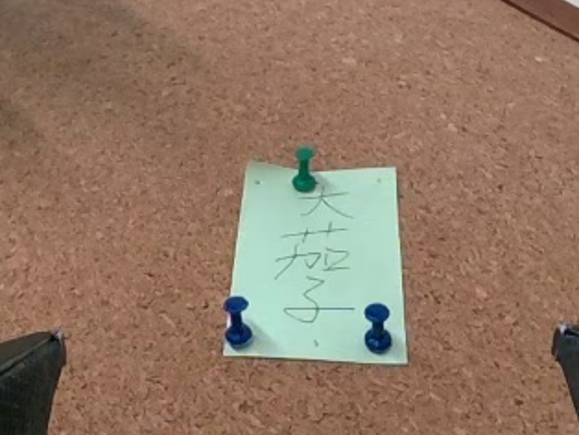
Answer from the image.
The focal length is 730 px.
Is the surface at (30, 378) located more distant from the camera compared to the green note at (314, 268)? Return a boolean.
false
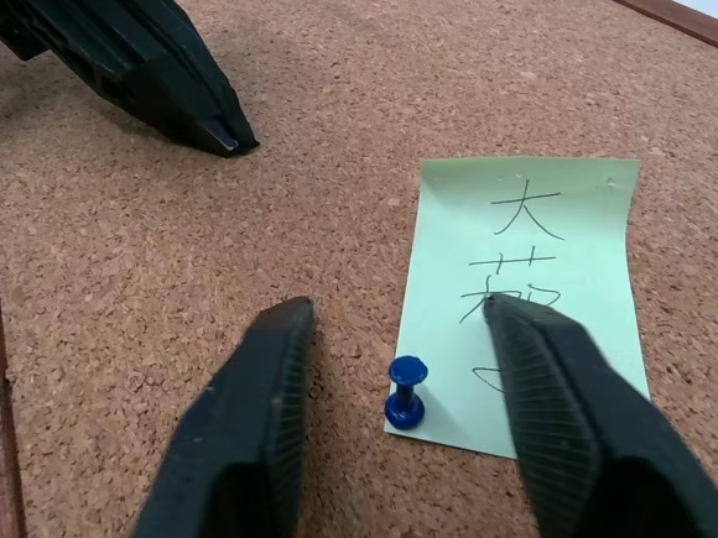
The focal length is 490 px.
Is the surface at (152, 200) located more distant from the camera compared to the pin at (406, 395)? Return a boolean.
true
